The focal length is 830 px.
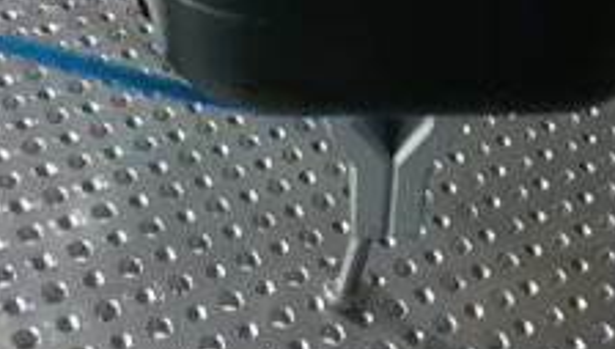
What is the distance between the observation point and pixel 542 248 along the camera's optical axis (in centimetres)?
34.9

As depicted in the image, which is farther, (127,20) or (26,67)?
(127,20)

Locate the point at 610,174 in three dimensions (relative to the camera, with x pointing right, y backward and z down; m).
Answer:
(0.141, -0.386, 0.000)

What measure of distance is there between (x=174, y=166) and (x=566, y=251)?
0.555 ft

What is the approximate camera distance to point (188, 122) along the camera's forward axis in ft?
1.21

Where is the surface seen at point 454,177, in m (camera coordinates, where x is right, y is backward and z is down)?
(0.066, -0.371, 0.001)

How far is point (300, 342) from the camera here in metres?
0.30

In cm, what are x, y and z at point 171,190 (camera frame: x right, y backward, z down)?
(-5.6, -34.5, 0.7)

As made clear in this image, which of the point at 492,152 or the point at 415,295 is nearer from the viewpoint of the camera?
the point at 415,295

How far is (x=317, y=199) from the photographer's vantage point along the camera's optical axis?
35.2 centimetres

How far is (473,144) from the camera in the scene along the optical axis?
388 mm

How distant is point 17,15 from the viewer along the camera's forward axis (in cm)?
40.2

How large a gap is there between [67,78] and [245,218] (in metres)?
0.11

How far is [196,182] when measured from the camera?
1.146 ft

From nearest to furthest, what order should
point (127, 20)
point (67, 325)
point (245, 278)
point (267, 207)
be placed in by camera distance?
point (67, 325)
point (245, 278)
point (267, 207)
point (127, 20)

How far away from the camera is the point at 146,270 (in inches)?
12.36

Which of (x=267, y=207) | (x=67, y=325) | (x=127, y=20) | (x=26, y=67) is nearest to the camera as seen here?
(x=67, y=325)

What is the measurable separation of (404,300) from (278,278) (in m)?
0.05

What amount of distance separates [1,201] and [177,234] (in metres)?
0.07

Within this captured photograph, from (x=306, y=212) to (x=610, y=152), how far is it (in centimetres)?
15.8

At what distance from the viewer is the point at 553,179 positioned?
37.7 cm

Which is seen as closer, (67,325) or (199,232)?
(67,325)
